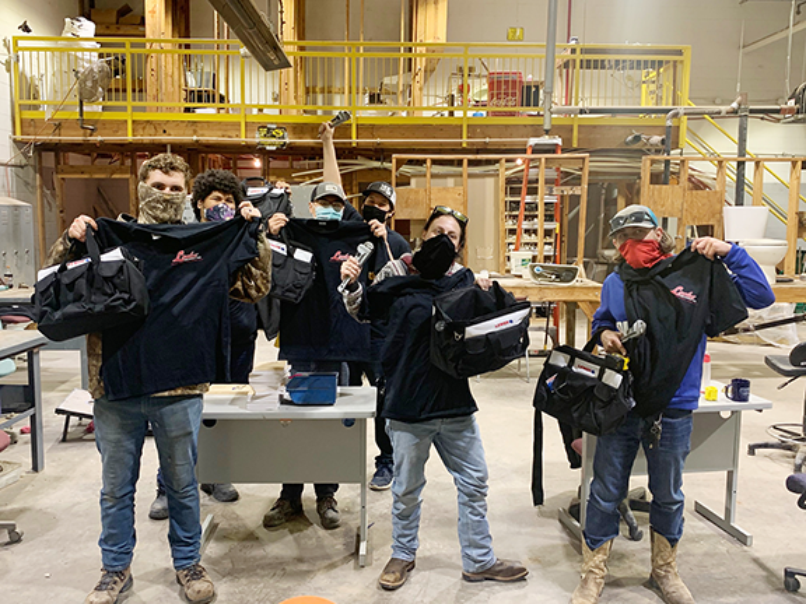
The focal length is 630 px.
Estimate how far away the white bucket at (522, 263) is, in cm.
657.4
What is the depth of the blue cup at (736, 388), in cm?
308.2
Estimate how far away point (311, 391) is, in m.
2.87
